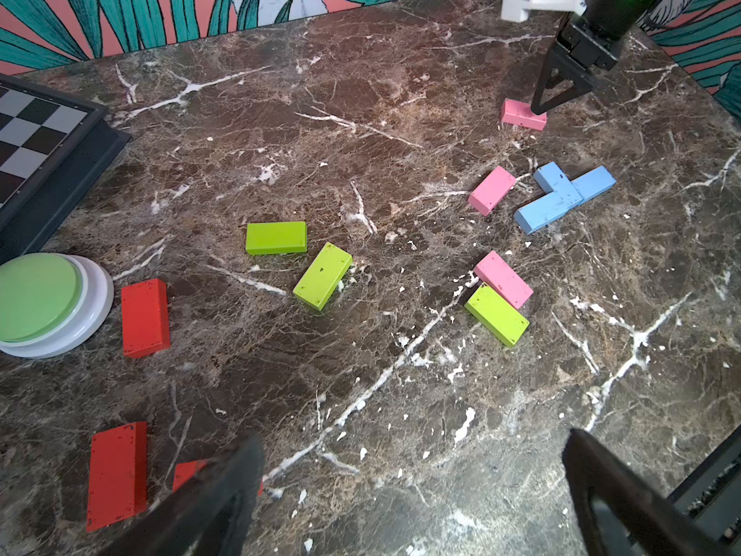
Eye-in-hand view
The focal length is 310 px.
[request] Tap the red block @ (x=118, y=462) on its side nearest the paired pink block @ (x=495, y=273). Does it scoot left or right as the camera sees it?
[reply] left
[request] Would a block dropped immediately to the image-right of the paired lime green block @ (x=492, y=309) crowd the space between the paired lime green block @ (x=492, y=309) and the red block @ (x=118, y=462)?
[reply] no
